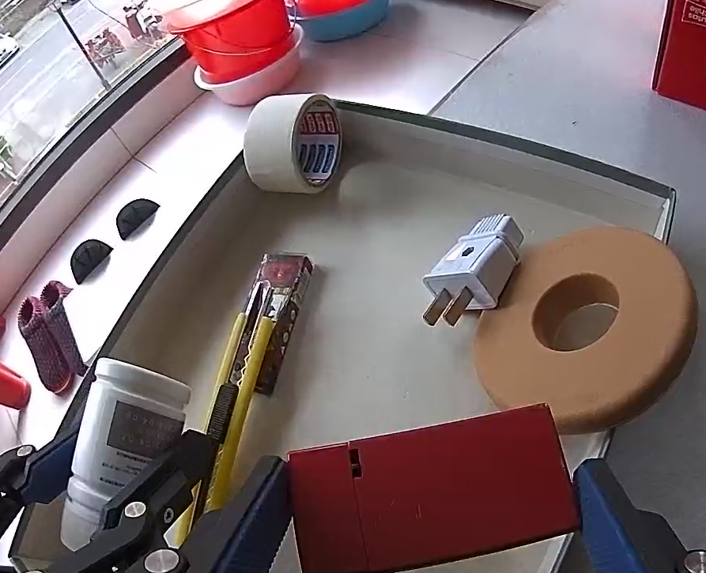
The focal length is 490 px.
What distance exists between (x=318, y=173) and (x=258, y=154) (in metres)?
0.041

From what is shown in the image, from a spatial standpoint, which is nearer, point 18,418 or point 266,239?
point 266,239

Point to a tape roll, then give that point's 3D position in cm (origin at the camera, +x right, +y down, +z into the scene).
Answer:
[294,141], at (-2.9, -6.7, 22.0)

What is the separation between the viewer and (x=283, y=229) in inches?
9.88

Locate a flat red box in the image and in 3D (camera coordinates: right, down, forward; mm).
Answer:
[432, 489], at (17, 46, 104)

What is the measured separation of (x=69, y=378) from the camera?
94.8 centimetres

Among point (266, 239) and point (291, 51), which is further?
point (291, 51)

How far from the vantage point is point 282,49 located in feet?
3.895

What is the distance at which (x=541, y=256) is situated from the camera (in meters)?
0.181

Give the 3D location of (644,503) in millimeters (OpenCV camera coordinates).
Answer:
(108, 81, 146)

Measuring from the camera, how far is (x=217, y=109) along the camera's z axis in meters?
1.318

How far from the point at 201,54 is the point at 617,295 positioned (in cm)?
127.3

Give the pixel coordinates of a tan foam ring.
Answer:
(587, 327)

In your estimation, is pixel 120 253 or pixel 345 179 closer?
pixel 345 179

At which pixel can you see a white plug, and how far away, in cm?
[476, 268], 17.5 cm

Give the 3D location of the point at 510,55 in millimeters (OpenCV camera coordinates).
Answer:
(101, -162, 297)

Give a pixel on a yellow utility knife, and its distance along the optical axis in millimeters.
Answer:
(243,367), 197 millimeters

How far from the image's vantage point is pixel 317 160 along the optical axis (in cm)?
26.4

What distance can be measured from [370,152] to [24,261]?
52.92 inches

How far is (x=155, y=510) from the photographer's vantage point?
128 millimetres

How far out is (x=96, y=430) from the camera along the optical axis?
0.142 meters

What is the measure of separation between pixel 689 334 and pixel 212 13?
1.204 metres
